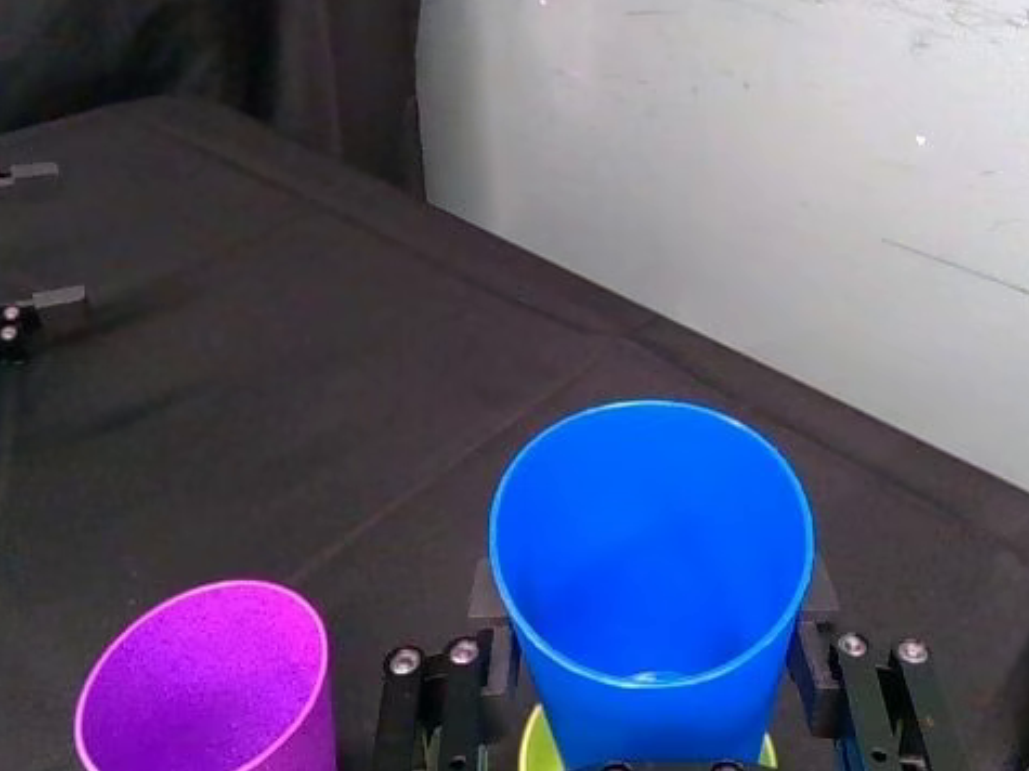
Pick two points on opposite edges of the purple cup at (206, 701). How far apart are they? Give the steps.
Physical span ≈ 6.5 cm
Edges: (76, 701), (332, 701)
Span in pixels = 332 − 76 = 256 px
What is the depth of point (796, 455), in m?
0.413
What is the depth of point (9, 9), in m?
0.681
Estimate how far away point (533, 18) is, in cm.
85.2
